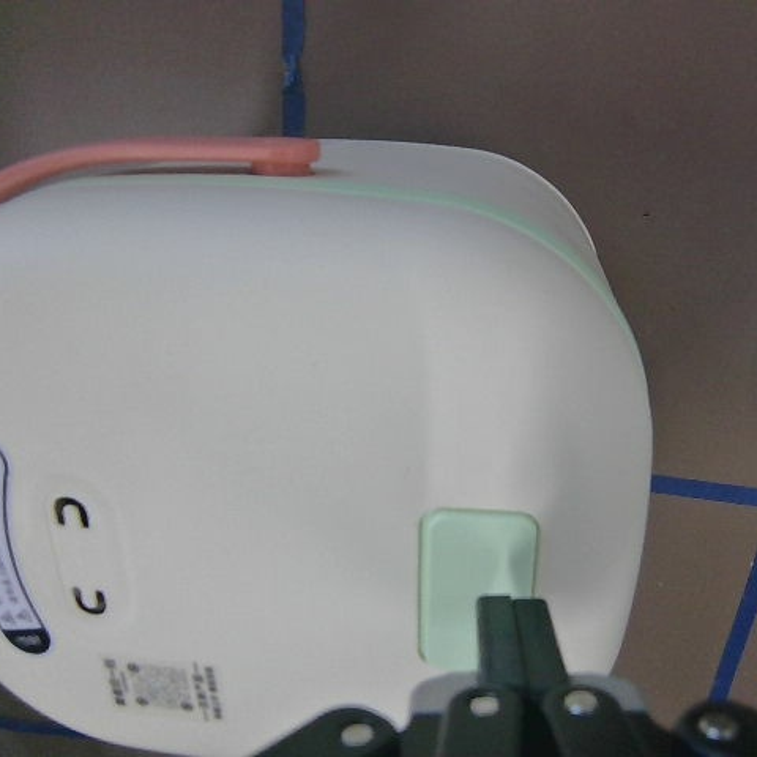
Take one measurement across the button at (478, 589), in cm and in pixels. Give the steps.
Real size ~ 2.5 cm
Opposite edges: (420, 589), (532, 589)
Size in pixels = 532 - 420 = 112 px
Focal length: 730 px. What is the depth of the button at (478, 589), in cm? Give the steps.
Depth = focal length * real size / size in pixels = 730 * 2.5 / 112 = 16.3 cm
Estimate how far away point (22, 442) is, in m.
0.158
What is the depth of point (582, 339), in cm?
15.2
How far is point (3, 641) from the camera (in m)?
0.184
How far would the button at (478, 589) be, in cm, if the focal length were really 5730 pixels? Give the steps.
Depth = focal length * real size / size in pixels = 5730 * 2.5 / 112 = 127.9 cm
